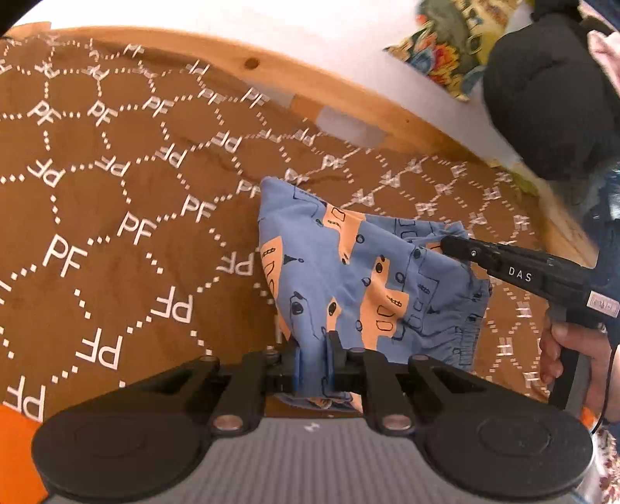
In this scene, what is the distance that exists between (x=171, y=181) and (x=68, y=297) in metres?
0.157

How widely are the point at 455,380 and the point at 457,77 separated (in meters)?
0.629

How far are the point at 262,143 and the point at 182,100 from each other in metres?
0.120

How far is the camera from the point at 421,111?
1.626 ft

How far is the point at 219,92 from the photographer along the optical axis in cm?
31.5

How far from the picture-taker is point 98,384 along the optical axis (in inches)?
5.43

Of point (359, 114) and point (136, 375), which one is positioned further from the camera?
point (359, 114)

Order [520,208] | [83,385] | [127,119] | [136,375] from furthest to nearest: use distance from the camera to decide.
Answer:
[520,208] > [127,119] > [136,375] > [83,385]

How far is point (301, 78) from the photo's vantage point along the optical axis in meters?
0.365

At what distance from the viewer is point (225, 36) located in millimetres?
329

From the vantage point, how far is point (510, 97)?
27.6 centimetres

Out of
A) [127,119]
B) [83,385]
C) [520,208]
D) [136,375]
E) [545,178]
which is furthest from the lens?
[520,208]

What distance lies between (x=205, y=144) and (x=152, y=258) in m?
0.155

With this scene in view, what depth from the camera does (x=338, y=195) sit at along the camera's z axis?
1.193 ft

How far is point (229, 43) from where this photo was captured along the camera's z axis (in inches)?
11.86

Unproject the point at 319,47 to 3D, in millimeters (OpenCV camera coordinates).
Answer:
(11, -370, 380)

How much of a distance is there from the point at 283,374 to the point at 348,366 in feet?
0.079

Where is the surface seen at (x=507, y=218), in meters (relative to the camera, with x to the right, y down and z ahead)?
(0.334, -0.084, 0.403)

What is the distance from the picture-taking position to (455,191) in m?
0.432

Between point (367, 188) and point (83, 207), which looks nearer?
point (83, 207)

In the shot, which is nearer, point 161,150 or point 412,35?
point 161,150

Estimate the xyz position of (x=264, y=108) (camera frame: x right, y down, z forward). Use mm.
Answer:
(-68, -226, 361)

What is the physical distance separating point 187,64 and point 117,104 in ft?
0.430
